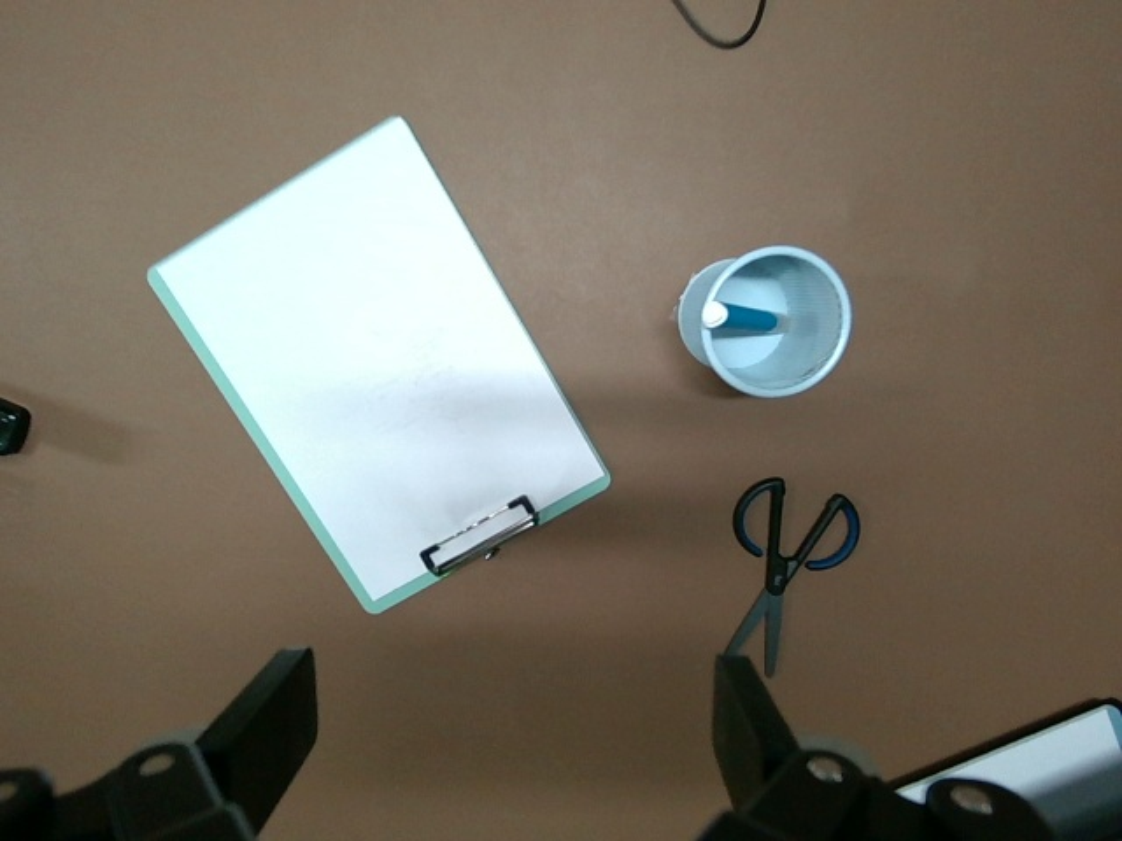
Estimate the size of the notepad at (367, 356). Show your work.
True span ≈ 30.8 cm
Edge pixels: (271, 191), (482, 555)
Span in the image = √((482 − 271)² + (555 − 191)²) = 421 px
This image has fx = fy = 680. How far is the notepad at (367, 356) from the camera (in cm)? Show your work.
Depth = focal length × true span / span in the image = 680 × 30.8 / 421 = 49.7 cm
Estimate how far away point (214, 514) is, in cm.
52.5
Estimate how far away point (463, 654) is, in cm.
54.5
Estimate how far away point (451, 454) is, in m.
0.514
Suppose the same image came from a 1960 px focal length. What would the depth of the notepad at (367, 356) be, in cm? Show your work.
Depth = focal length × true span / span in the image = 1960 × 30.8 / 421 = 143.4 cm
